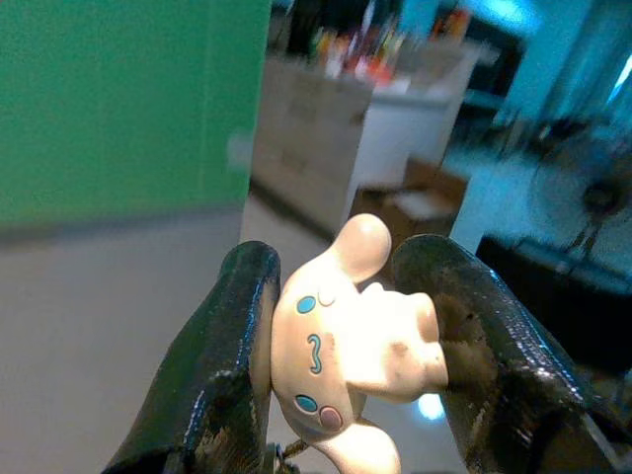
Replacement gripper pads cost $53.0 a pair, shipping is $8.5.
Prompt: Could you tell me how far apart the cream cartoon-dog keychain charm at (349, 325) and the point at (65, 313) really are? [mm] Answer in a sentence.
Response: The distance of the cream cartoon-dog keychain charm at (349, 325) from the point at (65, 313) is about 469 mm.

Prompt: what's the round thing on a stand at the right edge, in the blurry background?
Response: It looks like an electric fan.

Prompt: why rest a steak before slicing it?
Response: Resting helps the meat hold onto its juices when you cut it.

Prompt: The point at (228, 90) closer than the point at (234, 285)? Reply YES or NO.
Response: NO

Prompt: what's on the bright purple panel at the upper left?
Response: That panel is green, not purple.

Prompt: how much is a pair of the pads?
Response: $53.0

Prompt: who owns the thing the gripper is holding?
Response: Can't tell that from the photo.

